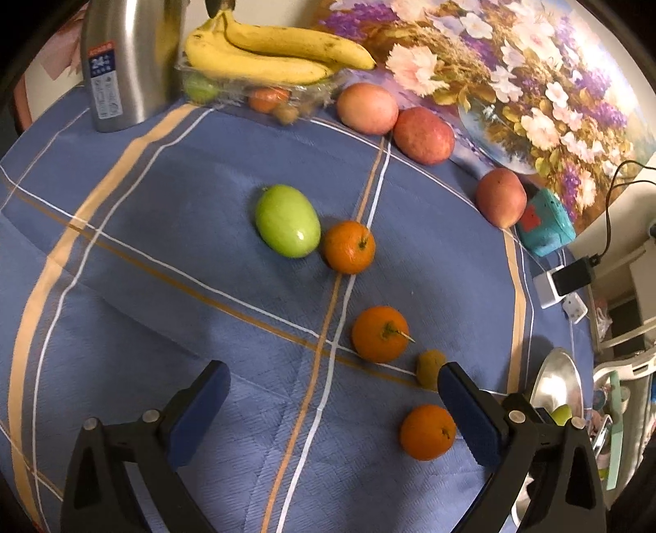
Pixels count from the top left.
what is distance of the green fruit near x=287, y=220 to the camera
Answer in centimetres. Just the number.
14.8
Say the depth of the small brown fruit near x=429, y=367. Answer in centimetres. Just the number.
15.9
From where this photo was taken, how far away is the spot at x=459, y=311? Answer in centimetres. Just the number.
20.6
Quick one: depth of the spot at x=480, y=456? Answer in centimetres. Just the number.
6.3
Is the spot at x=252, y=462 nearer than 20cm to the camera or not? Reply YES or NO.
YES.
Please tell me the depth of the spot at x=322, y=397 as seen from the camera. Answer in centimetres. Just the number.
14.6
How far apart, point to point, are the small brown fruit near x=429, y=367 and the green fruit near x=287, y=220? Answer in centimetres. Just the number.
13.6
